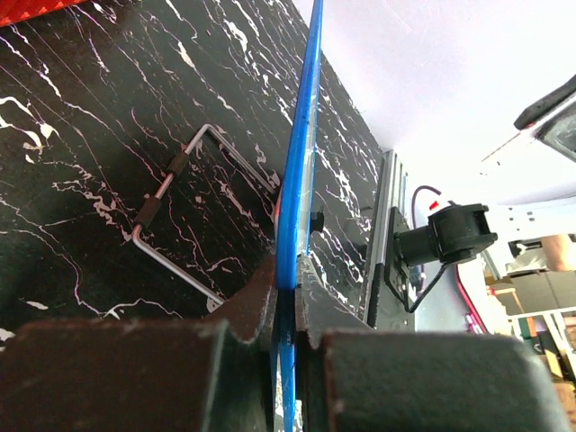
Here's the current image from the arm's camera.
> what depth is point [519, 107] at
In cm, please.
71.9 cm
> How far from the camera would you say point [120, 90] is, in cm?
27.2 cm
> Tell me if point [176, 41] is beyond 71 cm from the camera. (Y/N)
N
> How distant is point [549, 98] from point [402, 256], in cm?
41.1 cm
